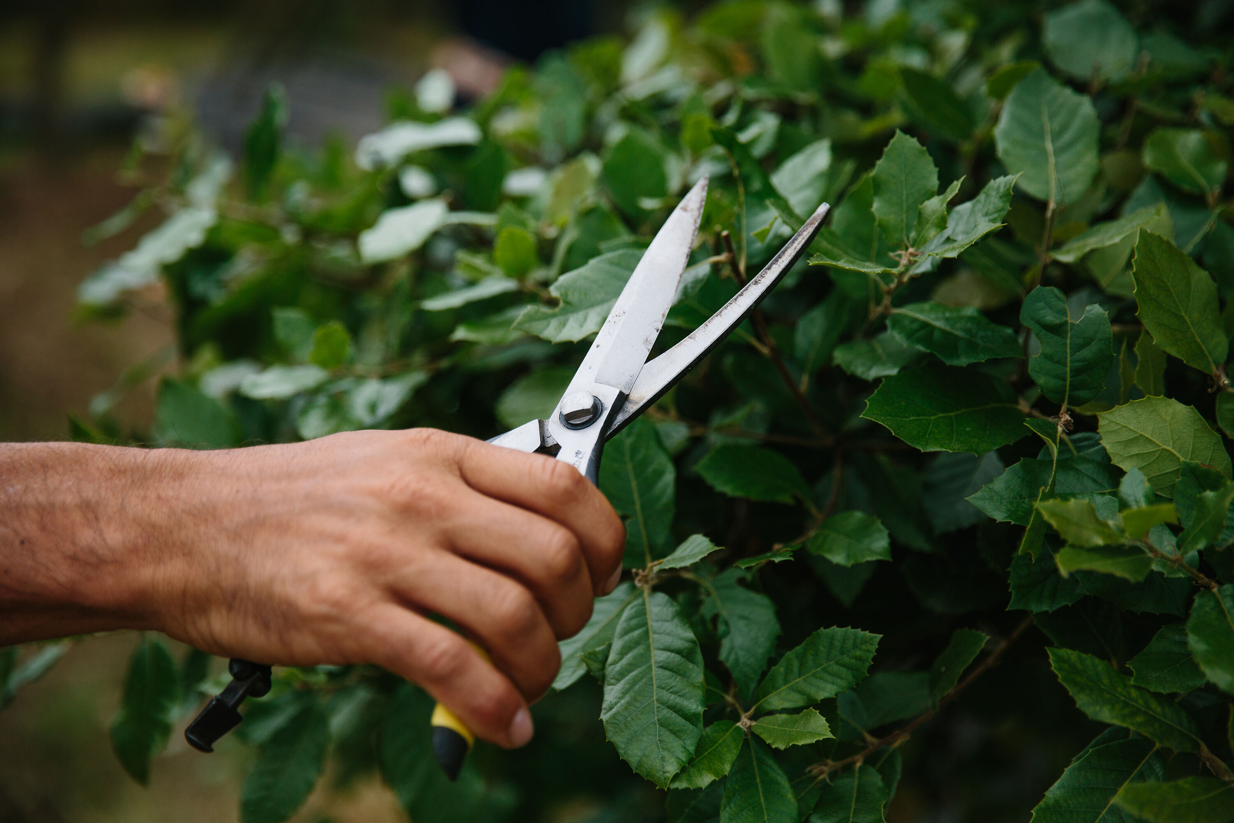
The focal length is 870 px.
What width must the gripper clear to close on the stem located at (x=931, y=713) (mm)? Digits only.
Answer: 3
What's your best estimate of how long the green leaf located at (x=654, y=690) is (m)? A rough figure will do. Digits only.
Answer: 0.06
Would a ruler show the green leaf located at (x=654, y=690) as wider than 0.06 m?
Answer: nope
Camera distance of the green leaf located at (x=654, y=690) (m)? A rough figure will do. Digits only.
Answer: 0.29
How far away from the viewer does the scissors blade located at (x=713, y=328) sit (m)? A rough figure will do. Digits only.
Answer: 0.30
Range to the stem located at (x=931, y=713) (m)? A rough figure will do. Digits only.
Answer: 0.30
